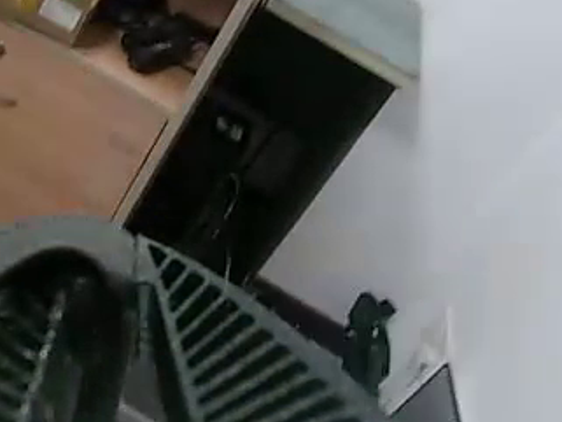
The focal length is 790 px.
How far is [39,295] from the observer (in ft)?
0.357

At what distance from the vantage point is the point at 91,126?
100.8cm

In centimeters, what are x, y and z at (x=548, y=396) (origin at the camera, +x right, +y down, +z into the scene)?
(34.8, 24.0, 114.8)

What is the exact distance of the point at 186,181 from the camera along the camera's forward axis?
1.433m

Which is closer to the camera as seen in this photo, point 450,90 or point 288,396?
point 288,396

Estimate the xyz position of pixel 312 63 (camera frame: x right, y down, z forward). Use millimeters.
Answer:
(54, -245, 1330)

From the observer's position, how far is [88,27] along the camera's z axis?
102.0cm

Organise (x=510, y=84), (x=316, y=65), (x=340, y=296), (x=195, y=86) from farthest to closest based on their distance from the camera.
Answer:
(x=340, y=296) → (x=510, y=84) → (x=316, y=65) → (x=195, y=86)

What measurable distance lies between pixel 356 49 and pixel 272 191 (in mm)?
372

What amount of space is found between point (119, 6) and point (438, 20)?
72.5 cm

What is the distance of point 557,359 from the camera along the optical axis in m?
1.168

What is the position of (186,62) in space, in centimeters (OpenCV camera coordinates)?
(-12.6, -20.1, 105.8)

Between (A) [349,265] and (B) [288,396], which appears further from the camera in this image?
(A) [349,265]

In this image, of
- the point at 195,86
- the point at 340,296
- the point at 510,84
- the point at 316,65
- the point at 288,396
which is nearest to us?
the point at 288,396

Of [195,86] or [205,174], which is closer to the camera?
[195,86]

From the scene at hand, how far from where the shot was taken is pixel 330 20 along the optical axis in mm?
1215

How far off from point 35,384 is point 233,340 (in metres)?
0.025

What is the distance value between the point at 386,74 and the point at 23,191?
1.863 feet

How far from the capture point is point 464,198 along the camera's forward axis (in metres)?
1.599

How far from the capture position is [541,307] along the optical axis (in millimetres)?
1264

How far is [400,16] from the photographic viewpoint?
1.412 m

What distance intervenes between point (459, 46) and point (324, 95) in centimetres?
34.0

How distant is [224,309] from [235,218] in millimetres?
1421
